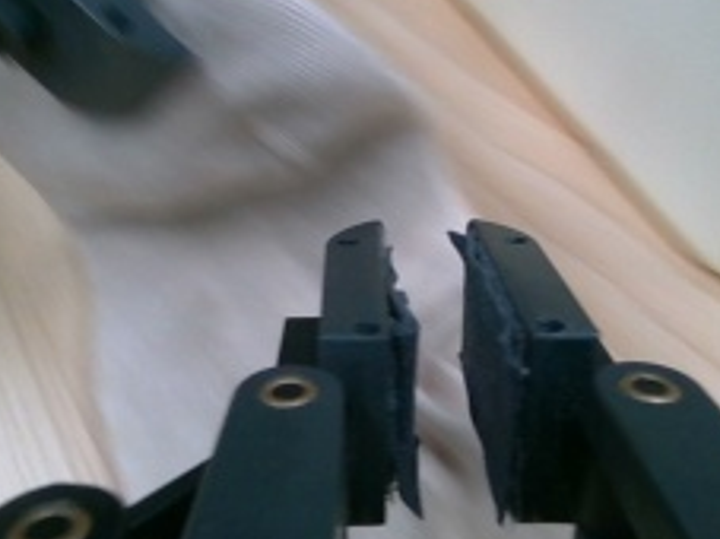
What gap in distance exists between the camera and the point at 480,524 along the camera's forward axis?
0.441 feet

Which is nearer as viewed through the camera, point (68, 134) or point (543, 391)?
point (543, 391)

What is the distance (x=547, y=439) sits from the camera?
2.73 inches

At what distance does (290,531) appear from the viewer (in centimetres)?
4.7

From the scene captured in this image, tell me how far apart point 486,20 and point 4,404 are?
0.157 metres

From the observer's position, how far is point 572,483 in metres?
0.071

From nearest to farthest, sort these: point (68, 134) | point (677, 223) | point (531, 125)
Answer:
point (68, 134) → point (677, 223) → point (531, 125)

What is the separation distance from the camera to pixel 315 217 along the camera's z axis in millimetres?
144

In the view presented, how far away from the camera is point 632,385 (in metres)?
0.061

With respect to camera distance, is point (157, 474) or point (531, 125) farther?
point (531, 125)

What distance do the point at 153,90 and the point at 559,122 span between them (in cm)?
13.1

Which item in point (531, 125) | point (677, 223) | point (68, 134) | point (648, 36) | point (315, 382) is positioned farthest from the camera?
point (531, 125)

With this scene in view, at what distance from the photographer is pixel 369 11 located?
20.5cm

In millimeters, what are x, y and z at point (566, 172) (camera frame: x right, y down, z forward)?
(54, -26, 180)

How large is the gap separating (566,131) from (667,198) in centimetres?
3.5

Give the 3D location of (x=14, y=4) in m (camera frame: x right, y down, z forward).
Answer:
(-0.046, -0.036, 0.090)

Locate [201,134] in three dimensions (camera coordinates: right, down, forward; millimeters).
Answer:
(-27, -23, 117)

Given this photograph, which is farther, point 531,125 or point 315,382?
point 531,125

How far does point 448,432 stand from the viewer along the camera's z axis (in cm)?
13.8

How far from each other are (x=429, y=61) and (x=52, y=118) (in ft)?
0.374

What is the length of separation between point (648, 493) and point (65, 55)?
0.277 ft

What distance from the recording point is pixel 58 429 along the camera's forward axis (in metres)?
0.139
